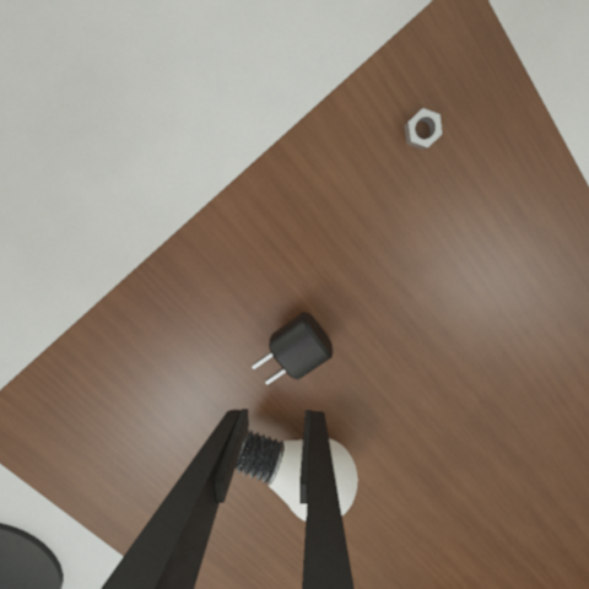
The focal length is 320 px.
Looking at the image, how far left or right of the fingertips is the surface at (435, 555)? [cm] Number only. Count right as positive.
Answer: 10.6
With depth held fixed, what translation aligns the gripper with the nut? [cm] Number only. Count right and up as positive.
Answer: [7.4, 11.4]
Is the surface at (57, 53) leftward or rightward of the gripper?
Answer: left
Report the bulb's offset above or below the gripper's aim line in the end effector's frame. [cm] Number only. Positive means up.
Answer: -7.4
wrist cam says up or down from the gripper axis for the surface at (435, 555)?
Answer: down
What forward advance puts the fingertips level with the charger? [cm] Number only.
Answer: 5.9
Along the approach axis, how far is the nut ahead of the jaws? [cm] Number only.
Answer: 8.5
